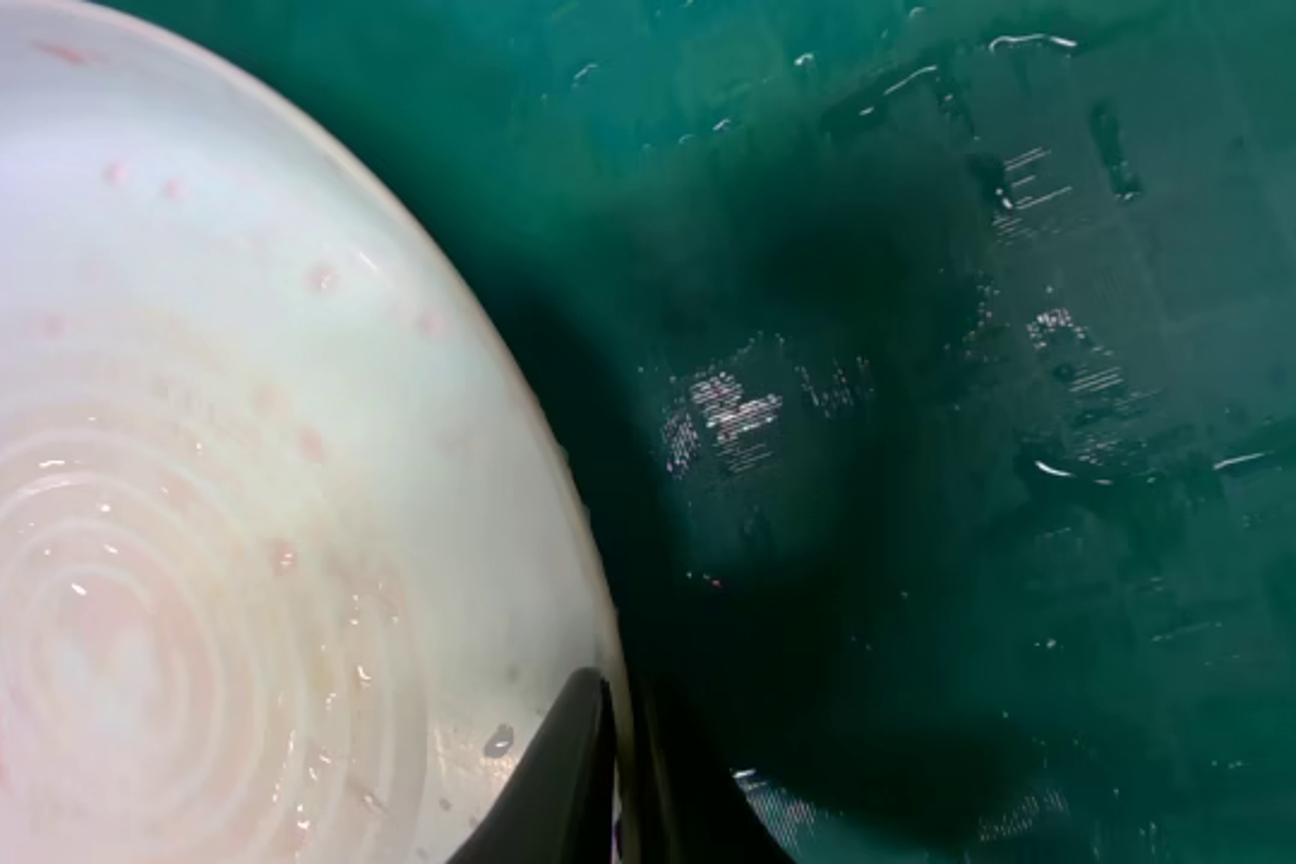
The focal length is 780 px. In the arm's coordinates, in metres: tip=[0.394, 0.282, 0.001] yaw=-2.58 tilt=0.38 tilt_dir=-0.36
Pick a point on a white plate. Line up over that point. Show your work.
White plate: at (284, 625)
Where the gripper would land: (640, 676)
Gap right in the picture ~ -0.056 m
Gap up in the picture ~ 0.001 m
Picture right, in the arm's axes = (cos(yaw), sin(yaw)) = (cos(-2.58), sin(-2.58)) = (-0.846, -0.533)
Picture up, in the arm's axes = (-sin(yaw), cos(yaw)) = (0.533, -0.846)
Move = gap right * picture right + gap up * picture up = -0.056 * (-0.846, -0.533) + 0.001 * (0.533, -0.846) = (0.048, 0.029) m
New position = tip + move = (0.394, 0.282) + (0.048, 0.029) = (0.442, 0.311) m
Distance to move = sqrt(0.048**2 + 0.029**2) = 0.056 m
Lined up before moving (within 0.02 m)? 0.056 >= 0.02, so no
